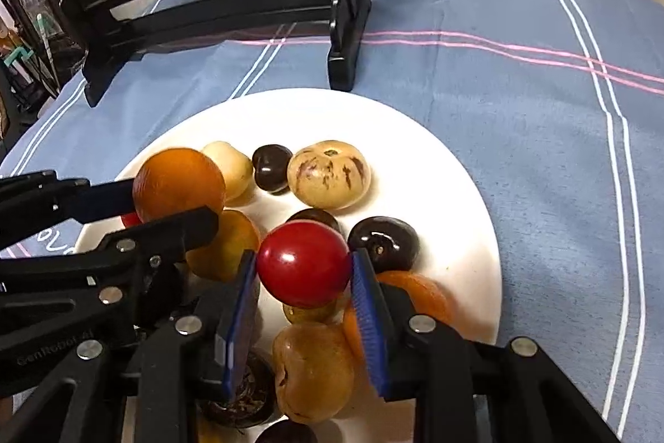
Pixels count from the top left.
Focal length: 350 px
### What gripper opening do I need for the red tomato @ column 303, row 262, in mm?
31 millimeters.

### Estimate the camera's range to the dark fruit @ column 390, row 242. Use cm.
15.0 centimeters.

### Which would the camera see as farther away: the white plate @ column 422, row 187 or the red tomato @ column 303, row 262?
The white plate.

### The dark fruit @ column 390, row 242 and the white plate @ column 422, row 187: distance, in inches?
1.6 inches.

